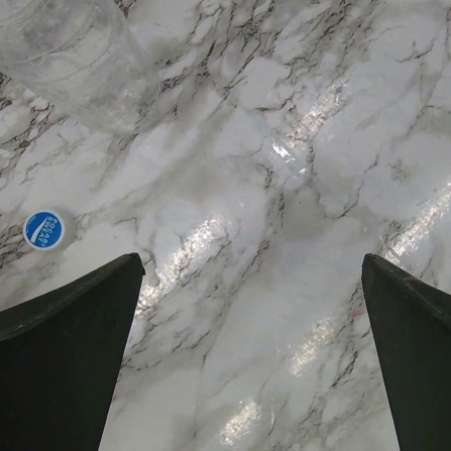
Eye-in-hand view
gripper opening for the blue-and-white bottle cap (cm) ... 3.1
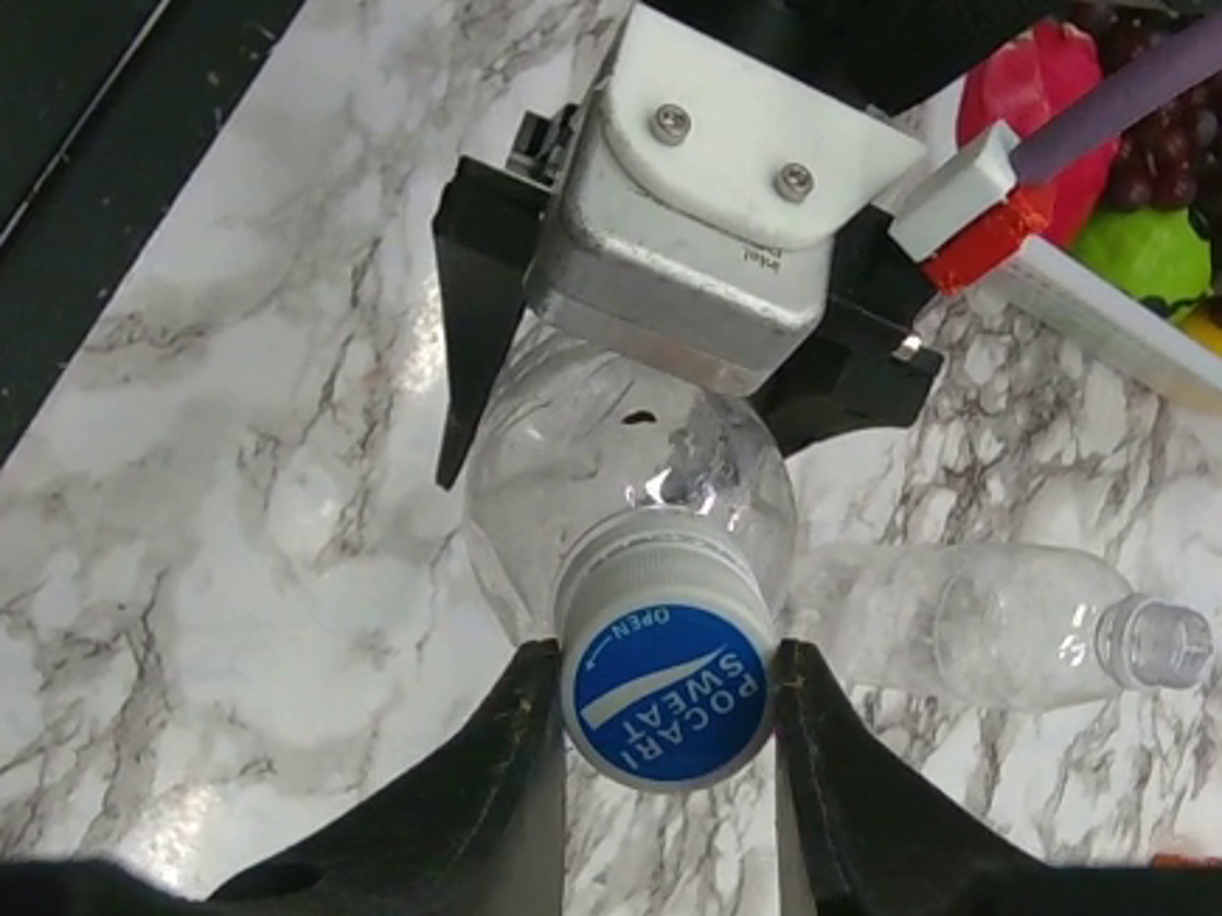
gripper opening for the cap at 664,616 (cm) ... 2.6
